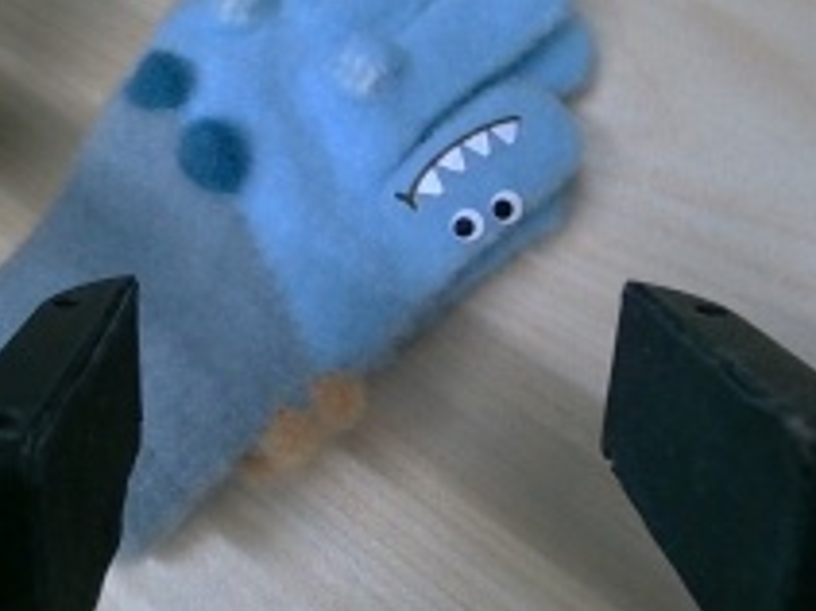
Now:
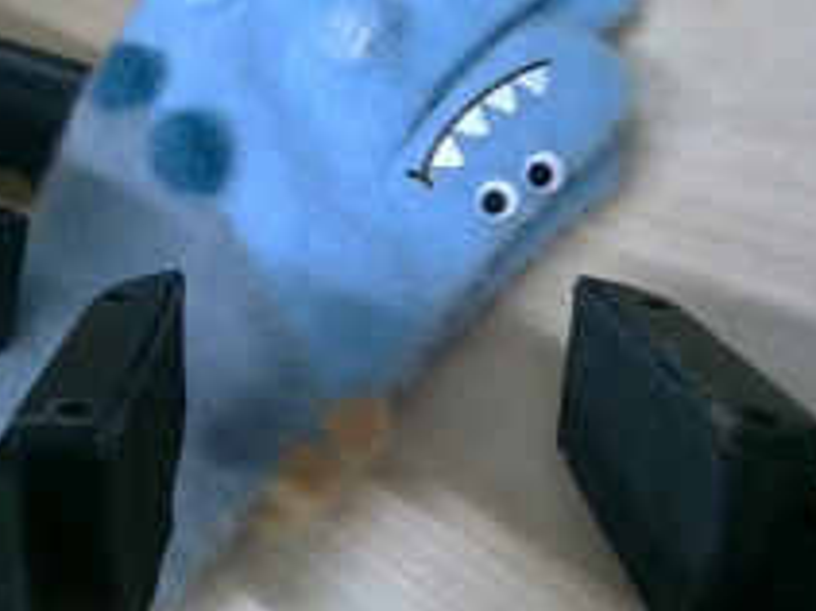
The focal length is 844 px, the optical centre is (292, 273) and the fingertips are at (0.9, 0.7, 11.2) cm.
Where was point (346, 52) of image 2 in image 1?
[354, 87]
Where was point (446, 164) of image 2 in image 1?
[429, 191]
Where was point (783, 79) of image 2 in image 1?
[696, 154]
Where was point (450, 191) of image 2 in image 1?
[430, 214]
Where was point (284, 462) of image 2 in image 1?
[275, 422]
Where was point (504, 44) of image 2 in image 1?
[484, 98]
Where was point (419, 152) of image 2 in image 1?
[407, 179]
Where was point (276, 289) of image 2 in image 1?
[280, 279]
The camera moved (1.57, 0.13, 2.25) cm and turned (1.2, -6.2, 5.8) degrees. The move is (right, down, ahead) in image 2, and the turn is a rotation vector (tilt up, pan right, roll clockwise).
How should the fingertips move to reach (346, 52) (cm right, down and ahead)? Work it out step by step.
In image 1: (354, 87)
Lens distortion: small
Corrected for the turn = (354, 87) rotated by (-1.2, 6.2, -5.8) degrees = (428, 93)
Shift in x = 428 - 346 = 82 px
Pixels from centre = 428 - 292 = 136 px
Depth = (focal length × move right - pixels from centre × move ahead) / shift = (844 × 1.57 - 136 × 2.25) / 82 = (1325.08 - 306) / 82 = 1019.08 / 82 = 12.4 cm
Right of the camera = (x - centre x) × depth / focal length = (346 - 292) × 12.4 / 844 = 0.8 cm
Down from the camera = (y - centre y) × depth / focal length = (52 - 273) × 12.4 / 844 = -3.2 cm
Offset = (right, down, depth) - fingertips = (0.8, -3.2, 12.4) - (0.9, 0.7, 11.2) = (-0.1, -3.9, 1.2) cm
If I closed now, would that point be between the fingertips? no
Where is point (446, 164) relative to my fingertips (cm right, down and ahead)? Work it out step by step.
In image 1: (429, 191)
Lens distortion: small
Corrected for the turn = (429, 191) rotated by (-1.2, 6.2, -5.8) degrees = (516, 189)
Shift in x = 516 - 446 = 70 px
Pixels from centre = 516 - 292 = 224 px
Depth = (focal length × move right - pixels from centre × move ahead) / shift = (844 × 1.57 - 224 × 2.25) / 70 = (1325.08 - 504) / 70 = 821.08 / 70 = 11.7 cm
Right of the camera = (x - centre x) × depth / focal length = (446 - 292) × 11.7 / 844 = 2.1 cm
Down from the camera = (y - centre y) × depth / focal length = (164 - 273) × 11.7 / 844 = -1.5 cm
Offset = (right, down, depth) - fingertips = (2.1, -1.5, 11.7) - (0.9, 0.7, 11.2) = (1.2, -2.2, 0.5) cm
If I closed now, would that point be between the fingertips? no
